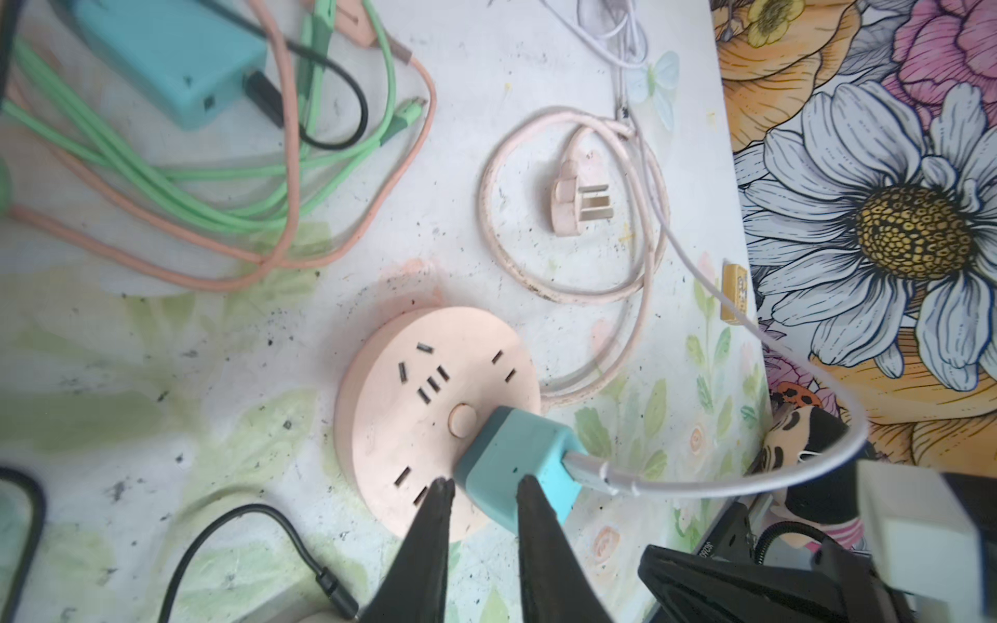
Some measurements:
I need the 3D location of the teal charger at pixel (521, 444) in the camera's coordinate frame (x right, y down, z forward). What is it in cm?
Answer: 1.4, 5.6, 14.5
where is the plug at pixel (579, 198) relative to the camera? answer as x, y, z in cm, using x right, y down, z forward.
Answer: 5.8, -5.9, 21.8
